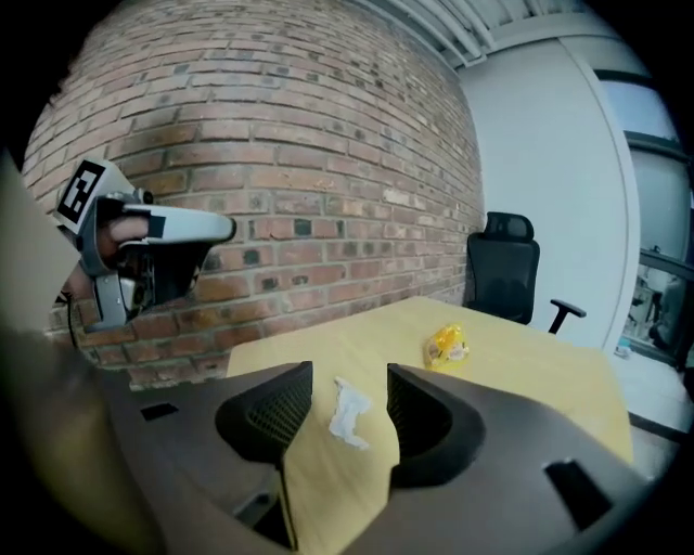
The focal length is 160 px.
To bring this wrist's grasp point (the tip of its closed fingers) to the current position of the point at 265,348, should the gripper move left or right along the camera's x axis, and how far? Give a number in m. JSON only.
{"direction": "left", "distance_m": 0.166}

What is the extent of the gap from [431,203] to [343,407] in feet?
2.414

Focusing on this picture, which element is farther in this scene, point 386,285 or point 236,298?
point 386,285

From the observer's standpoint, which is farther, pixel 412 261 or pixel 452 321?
pixel 412 261

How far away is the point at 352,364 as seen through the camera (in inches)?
10.37

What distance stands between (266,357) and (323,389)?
0.143 meters

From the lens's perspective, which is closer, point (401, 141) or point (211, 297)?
point (211, 297)

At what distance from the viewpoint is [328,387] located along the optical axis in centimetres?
21.5

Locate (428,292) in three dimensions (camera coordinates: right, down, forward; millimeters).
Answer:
(369, 41, 694)

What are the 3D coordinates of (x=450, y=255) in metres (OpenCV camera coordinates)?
(0.528, -0.142, 0.750)

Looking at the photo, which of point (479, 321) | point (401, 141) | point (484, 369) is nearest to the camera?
point (484, 369)

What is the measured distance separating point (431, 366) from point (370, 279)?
31.8 cm

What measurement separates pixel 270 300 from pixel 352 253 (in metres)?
0.250

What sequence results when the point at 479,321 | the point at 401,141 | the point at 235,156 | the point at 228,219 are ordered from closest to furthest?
the point at 228,219 < the point at 235,156 < the point at 479,321 < the point at 401,141

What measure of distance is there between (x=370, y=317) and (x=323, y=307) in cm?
13.2

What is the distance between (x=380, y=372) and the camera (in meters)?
0.240

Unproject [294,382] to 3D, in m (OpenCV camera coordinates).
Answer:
(-0.027, 0.052, 0.076)

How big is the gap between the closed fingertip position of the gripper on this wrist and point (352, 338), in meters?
0.248

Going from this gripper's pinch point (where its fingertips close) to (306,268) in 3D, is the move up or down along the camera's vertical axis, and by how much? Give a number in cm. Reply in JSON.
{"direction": "up", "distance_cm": 8.9}

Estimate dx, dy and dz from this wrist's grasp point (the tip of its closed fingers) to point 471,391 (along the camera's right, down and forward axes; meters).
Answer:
(0.066, -0.001, -0.048)

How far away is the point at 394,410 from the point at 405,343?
24.0cm

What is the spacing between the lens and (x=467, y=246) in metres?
0.844

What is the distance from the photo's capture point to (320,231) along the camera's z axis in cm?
39.3

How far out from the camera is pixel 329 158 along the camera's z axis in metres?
0.361

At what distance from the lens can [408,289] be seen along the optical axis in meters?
0.611

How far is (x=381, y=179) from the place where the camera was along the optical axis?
452mm

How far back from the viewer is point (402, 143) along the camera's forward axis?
1.536 ft
